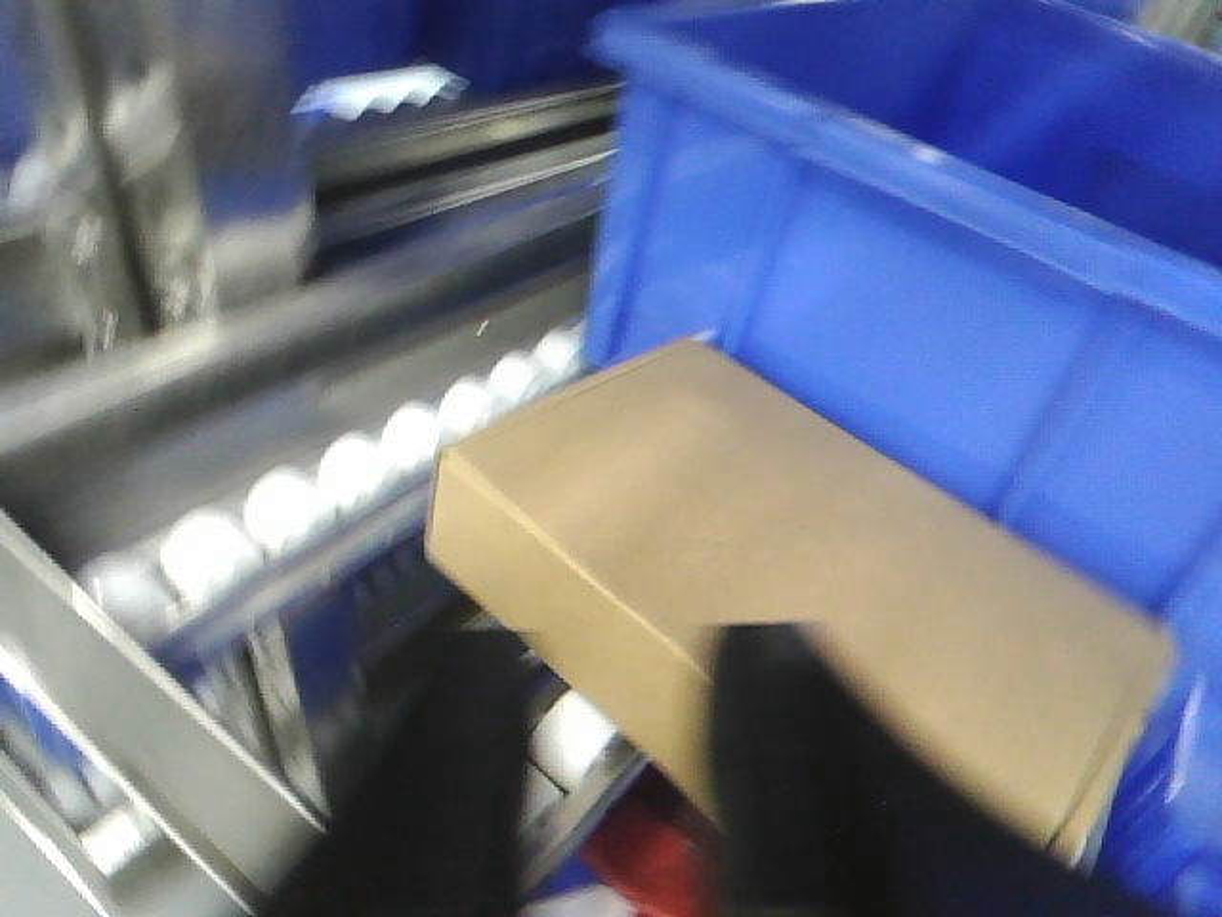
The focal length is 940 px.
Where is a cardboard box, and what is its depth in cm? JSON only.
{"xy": [663, 501], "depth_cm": 34.0}
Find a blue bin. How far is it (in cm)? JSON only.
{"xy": [940, 211], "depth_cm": 33.5}
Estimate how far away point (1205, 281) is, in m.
0.28
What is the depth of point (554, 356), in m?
0.54
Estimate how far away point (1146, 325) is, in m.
0.32
